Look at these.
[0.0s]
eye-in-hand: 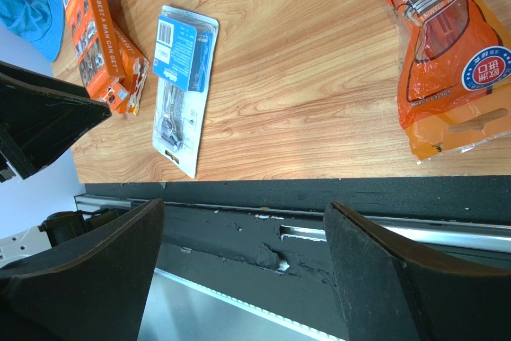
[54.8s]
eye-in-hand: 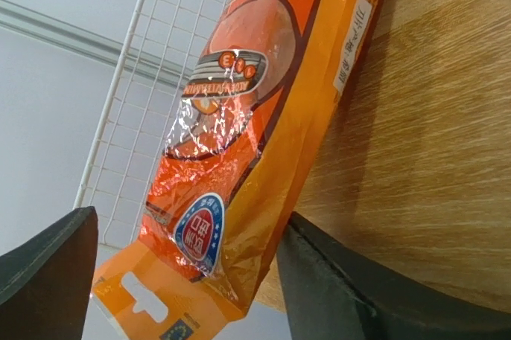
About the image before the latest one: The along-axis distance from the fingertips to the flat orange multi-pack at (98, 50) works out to 31.2 cm.
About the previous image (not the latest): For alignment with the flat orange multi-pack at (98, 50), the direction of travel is left.
